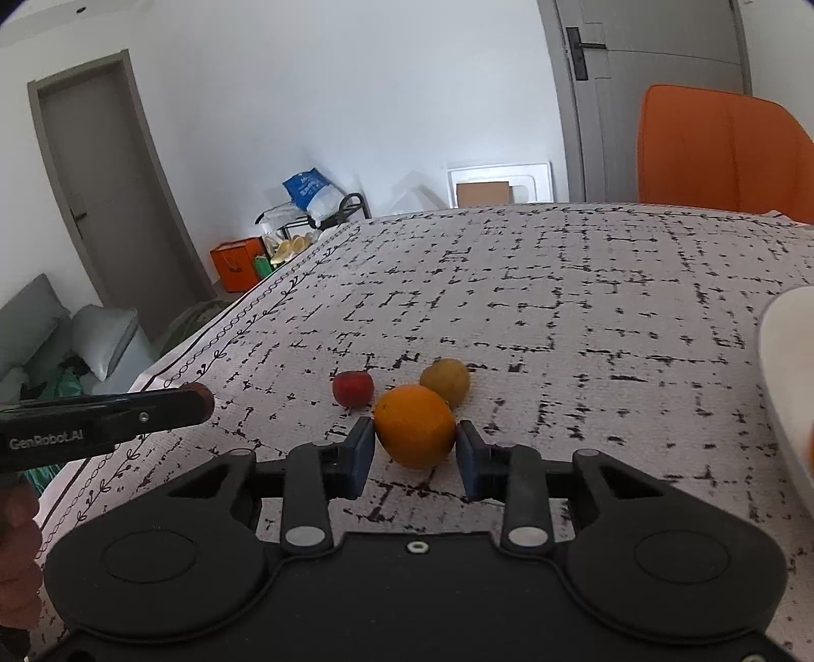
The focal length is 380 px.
**Let me know the depth of the small yellow fruit @ (447, 376). In cm, please. Tell me briefly.**
Roughly 19.1 cm from the viewpoint.

**Before I do anything, I need to know how wide the dark red fruit @ (351, 387) is. In cm, please. Tell me briefly.**
I'd estimate 2.3 cm.

**Tell me how far it is between the small yellow fruit @ (447, 376) and the dark red fruit @ (351, 387). In cm, please. Tell me briefly.**
I'd say 5.5 cm.

**Find the depth of the dark red fruit @ (351, 387). In cm, please. Tell me briefly.**
I'd estimate 20.8 cm.

